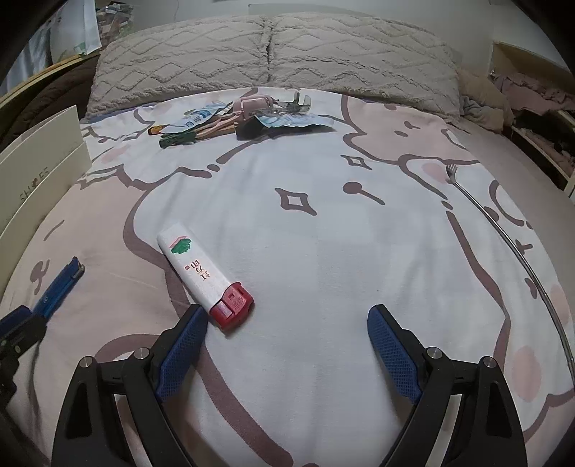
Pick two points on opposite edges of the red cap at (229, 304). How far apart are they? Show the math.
Physical size ≈ 1.6 cm
Edge pixels: (222, 295), (243, 320)
Size in pixels = √((243 − 222)² + (320 − 295)²) = 33 px
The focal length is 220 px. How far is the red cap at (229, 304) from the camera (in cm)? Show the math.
Depth = focal length × physical size / size in pixels = 220 × 1.6 / 33 = 10.7 cm
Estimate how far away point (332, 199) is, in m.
0.169
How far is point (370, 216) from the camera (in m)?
0.158
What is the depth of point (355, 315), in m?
0.108
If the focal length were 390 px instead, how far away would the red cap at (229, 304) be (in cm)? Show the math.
Depth = focal length × physical size / size in pixels = 390 × 1.6 / 33 = 18.9 cm
